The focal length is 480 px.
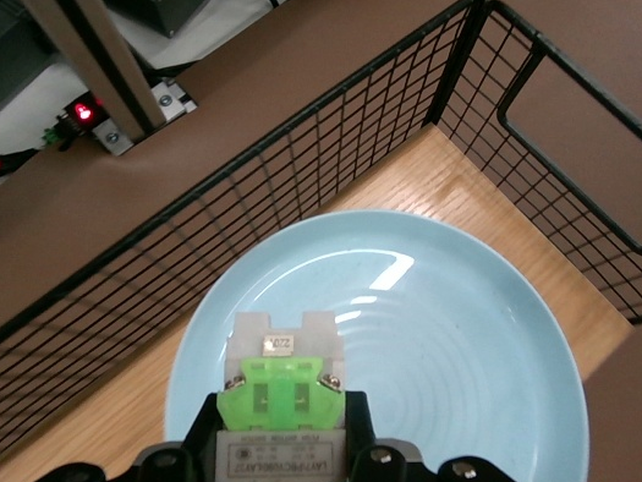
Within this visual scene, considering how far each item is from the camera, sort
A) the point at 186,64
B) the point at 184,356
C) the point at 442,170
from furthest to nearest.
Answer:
the point at 186,64 → the point at 442,170 → the point at 184,356

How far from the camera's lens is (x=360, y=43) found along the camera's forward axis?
47.1 cm

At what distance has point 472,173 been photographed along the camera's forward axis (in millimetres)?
264

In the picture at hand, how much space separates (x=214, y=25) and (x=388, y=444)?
465 millimetres

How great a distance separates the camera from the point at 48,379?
0.21m

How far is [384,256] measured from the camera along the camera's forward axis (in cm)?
24.2

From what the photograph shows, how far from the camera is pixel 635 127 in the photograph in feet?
0.57

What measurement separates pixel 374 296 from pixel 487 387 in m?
0.07

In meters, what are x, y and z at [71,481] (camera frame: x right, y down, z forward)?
(-0.056, 0.054, 0.106)

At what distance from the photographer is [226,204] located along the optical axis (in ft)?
1.09

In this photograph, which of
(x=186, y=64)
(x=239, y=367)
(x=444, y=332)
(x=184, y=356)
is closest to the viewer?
(x=239, y=367)

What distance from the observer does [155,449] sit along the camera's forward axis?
12.4 cm

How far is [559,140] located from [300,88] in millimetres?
251

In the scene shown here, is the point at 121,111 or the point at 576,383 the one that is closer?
the point at 576,383

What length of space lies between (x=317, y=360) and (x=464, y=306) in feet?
0.38

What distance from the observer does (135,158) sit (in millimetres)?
427

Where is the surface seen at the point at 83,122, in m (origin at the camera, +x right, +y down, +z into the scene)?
(-0.217, -0.108, 0.428)

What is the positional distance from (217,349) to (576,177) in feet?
1.23

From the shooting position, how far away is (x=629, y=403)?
386mm

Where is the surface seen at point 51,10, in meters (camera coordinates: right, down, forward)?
(-0.160, -0.137, 0.278)

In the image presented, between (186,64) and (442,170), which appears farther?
(186,64)
